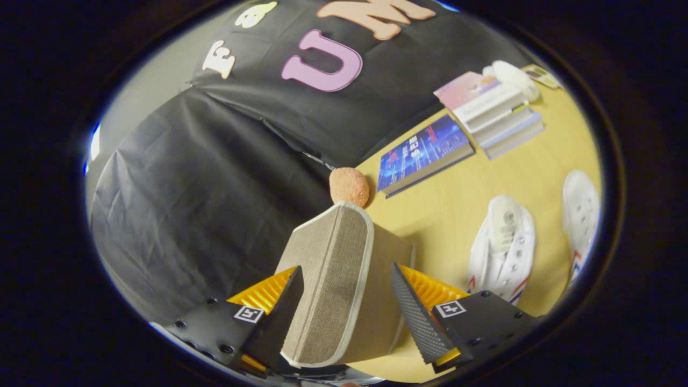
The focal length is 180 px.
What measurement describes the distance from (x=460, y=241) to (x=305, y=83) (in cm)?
80.0

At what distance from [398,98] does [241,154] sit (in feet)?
2.363

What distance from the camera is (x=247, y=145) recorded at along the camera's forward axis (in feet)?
2.257

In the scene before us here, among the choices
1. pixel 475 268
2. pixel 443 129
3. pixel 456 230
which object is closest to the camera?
pixel 475 268

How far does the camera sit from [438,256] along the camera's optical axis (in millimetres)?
277

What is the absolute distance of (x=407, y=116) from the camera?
1.993ft

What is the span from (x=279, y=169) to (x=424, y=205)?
2.054 feet

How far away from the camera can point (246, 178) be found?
64.4 centimetres

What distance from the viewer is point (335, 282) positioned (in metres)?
0.173

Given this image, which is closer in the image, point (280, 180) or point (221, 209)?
point (221, 209)

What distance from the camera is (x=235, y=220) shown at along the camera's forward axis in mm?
571

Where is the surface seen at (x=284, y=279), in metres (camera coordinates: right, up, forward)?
(-0.047, -0.066, 0.111)

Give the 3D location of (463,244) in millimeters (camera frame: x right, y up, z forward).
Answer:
(196, -86, 246)

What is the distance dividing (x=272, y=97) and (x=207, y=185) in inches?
20.84

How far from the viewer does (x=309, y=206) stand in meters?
0.763

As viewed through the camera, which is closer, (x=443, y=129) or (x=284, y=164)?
(x=443, y=129)

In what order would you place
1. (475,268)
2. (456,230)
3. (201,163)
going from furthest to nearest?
(201,163)
(456,230)
(475,268)

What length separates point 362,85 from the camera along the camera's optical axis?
1.746ft

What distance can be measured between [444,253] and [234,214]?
2.246 feet

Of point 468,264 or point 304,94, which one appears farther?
point 304,94

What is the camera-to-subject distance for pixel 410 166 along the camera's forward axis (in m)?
0.433

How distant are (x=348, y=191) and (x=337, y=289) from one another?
0.387m

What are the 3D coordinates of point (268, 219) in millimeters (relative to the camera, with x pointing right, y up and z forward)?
(-318, -86, 644)
